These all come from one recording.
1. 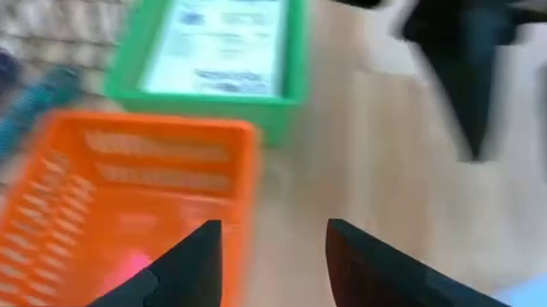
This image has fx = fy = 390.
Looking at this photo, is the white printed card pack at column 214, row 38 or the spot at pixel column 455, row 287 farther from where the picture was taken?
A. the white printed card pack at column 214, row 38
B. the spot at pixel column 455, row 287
A

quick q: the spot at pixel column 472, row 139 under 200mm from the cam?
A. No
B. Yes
B

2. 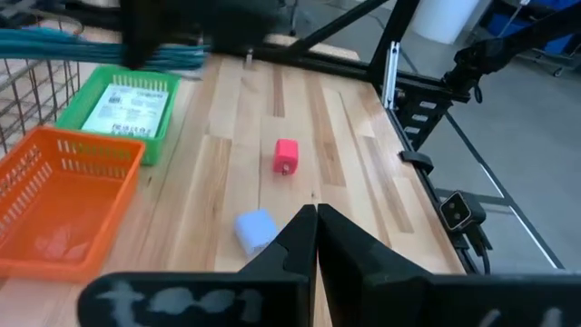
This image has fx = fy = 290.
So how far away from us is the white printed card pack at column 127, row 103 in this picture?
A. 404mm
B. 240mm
A

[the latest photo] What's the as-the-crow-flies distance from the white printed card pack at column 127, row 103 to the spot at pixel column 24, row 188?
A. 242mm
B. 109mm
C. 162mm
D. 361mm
C

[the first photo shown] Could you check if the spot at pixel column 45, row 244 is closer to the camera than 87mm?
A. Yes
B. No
B

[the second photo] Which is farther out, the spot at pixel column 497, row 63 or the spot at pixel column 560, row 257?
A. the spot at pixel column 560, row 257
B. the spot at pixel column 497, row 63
A

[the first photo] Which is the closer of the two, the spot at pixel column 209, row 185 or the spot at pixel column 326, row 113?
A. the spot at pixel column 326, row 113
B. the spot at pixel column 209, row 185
B

